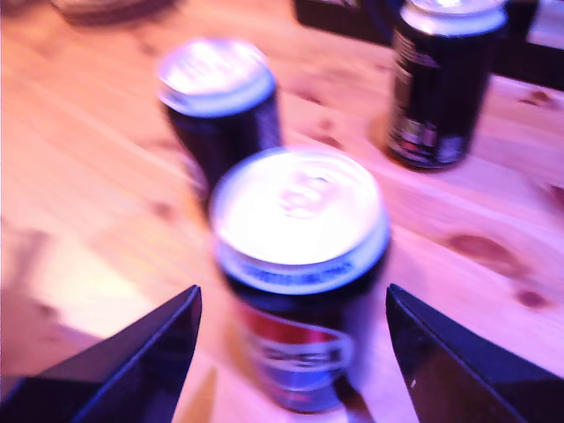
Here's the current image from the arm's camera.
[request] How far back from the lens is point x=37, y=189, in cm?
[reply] 33.5cm.
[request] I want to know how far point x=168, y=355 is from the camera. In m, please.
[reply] 0.104m.
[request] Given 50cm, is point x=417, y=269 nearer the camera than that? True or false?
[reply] True.
